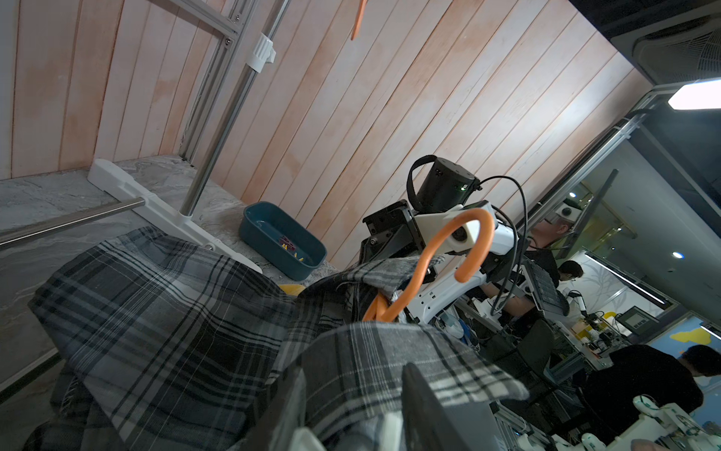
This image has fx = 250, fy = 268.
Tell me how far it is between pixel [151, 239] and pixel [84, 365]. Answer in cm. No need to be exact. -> Around 13 cm.
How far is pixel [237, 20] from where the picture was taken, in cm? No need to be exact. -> Around 65 cm.
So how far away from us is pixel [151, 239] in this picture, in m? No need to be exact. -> The depth is 0.28 m.
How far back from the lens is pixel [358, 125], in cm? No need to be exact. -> About 76 cm.
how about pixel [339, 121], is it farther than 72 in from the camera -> No
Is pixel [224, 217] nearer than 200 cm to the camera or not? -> Yes
